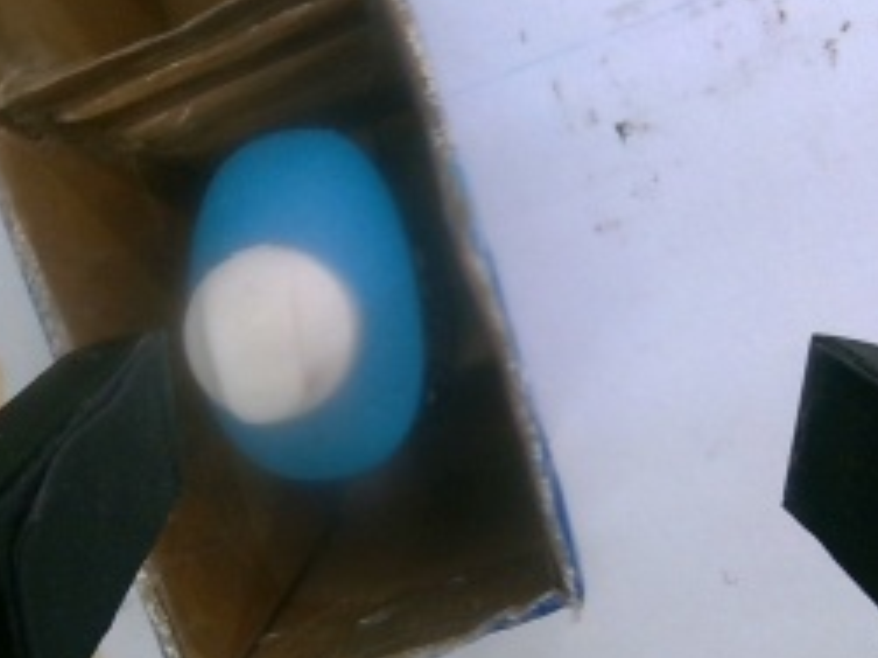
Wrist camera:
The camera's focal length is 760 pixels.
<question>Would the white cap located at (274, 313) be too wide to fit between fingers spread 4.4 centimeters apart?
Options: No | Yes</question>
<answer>No</answer>
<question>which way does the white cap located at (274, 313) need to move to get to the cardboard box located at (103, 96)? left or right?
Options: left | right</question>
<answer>left</answer>
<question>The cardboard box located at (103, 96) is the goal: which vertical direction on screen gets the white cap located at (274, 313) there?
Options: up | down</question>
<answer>up</answer>
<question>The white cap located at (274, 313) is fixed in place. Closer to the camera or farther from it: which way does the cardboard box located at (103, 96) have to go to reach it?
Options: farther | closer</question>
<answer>closer</answer>
